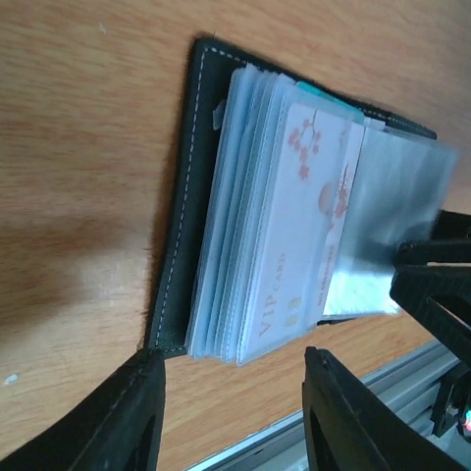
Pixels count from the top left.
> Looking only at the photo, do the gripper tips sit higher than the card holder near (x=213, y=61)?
no
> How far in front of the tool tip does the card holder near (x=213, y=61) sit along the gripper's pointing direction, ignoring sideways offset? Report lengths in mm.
~52 mm
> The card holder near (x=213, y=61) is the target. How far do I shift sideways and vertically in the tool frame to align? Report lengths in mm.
7 mm to the left; 68 mm up
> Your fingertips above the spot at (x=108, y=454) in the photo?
yes
